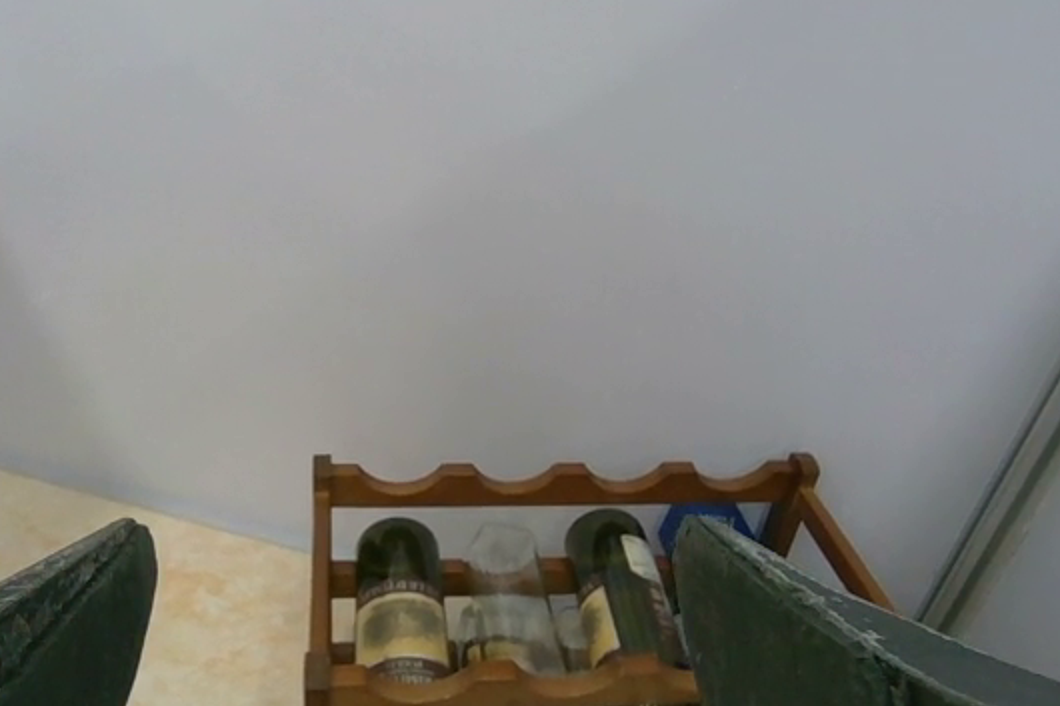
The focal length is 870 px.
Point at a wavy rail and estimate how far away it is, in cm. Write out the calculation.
Pixel: (453, 487)
Endpoints: (316, 483), (802, 479)
Size in the image = sqrt((802 - 316)^2 + (483 - 479)^2) = 486 px
True size ≈ 41.8 cm
Distance from the camera = focal length * true size / size in the image = 870 * 41.8 / 486 = 74.8 cm
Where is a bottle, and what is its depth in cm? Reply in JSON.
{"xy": [399, 627], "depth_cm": 66.3}
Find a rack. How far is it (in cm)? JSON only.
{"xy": [493, 687], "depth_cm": 55.0}
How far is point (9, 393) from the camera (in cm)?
100.3
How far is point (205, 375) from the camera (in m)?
0.906
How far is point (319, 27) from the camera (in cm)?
68.2
